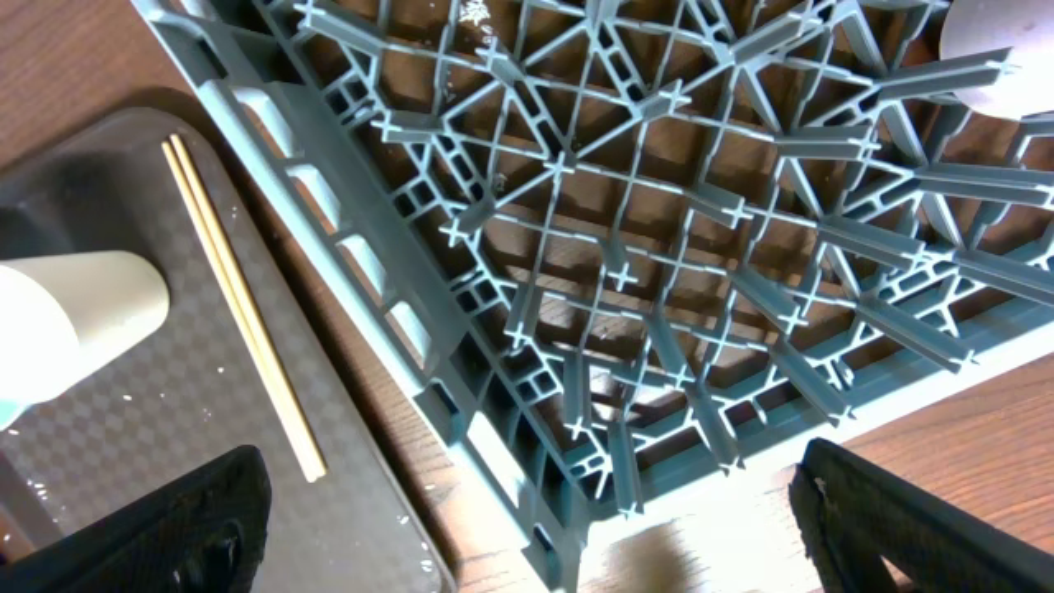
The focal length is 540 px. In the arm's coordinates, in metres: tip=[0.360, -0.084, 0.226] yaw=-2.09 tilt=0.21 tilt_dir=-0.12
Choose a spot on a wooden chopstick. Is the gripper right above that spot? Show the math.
Wooden chopstick: at (191, 190)
Going straight down, the gripper lands at: (556, 260)
Error right in the image ~ -0.227 m
Error up in the image ~ 0.041 m
Image right, in the arm's axes = (cos(yaw), sin(yaw)) = (cos(-2.09), sin(-2.09)) = (-0.496, -0.868)
Image up, in the arm's axes = (-sin(yaw), cos(yaw)) = (0.868, -0.496)
Move = error right * image right + error up * image up = -0.227 * (-0.496, -0.868) + 0.041 * (0.868, -0.496) = (0.148, 0.177) m
New position = tip + move = (0.360, -0.084) + (0.148, 0.177) = (0.508, 0.093) m
Length of the move = sqrt(0.148**2 + 0.177**2) = 0.231 m
Lined up (within 0.02 m)? 0.231 >= 0.02, so no
